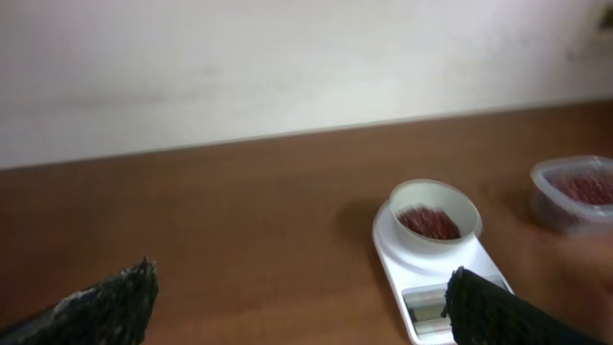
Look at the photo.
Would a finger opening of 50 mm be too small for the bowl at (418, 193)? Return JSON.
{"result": true}
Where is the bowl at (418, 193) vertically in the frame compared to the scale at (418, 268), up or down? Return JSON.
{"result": "up"}
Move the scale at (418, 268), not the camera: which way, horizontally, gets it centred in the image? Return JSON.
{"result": "left"}
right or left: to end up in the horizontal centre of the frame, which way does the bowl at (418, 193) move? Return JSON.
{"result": "left"}
